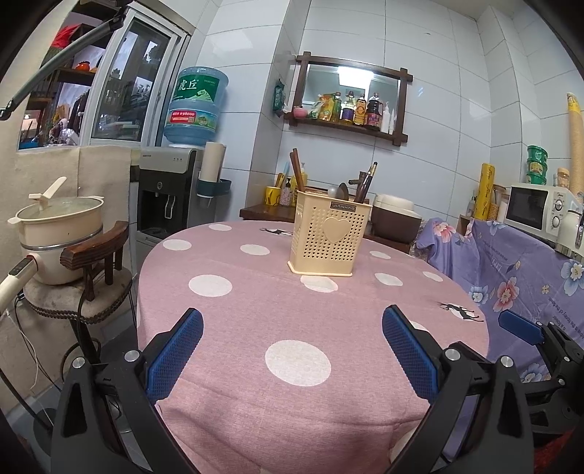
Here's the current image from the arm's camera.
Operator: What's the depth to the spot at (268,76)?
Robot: Approximately 34.4 inches
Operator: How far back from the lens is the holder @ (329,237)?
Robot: Approximately 16.4 inches
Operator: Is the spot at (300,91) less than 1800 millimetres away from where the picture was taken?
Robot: Yes
